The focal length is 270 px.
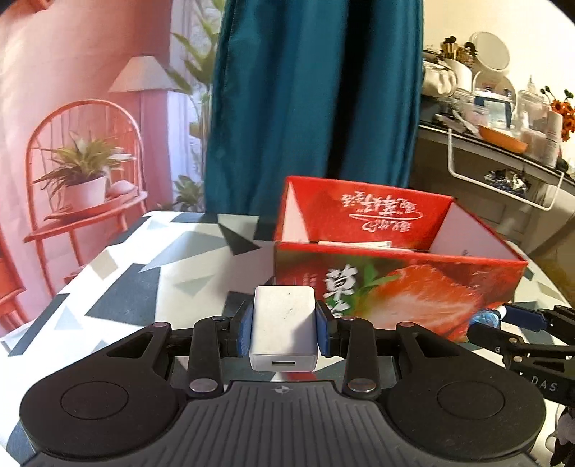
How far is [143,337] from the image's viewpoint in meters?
0.083

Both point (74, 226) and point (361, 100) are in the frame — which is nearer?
point (361, 100)

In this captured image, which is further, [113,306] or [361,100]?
[361,100]

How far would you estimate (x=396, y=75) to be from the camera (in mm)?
425

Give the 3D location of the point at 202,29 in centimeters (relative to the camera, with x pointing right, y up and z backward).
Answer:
(-30.0, 79.2, -73.2)

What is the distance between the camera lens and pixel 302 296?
14.2cm

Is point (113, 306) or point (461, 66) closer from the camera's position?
point (113, 306)

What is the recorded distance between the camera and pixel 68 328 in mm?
254

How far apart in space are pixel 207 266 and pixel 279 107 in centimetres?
30.7

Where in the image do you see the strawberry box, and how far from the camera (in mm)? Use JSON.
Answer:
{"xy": [395, 284], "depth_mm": 237}

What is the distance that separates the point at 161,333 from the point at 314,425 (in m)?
0.064

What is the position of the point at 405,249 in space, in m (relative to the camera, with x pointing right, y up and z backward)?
(0.223, -0.013, -0.457)

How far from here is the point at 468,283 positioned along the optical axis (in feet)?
0.761

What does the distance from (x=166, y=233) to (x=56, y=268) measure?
1.689 feet

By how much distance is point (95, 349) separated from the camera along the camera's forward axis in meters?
0.239

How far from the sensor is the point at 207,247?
18.15 inches

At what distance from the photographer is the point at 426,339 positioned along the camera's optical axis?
0.268ft

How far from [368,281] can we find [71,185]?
0.820m
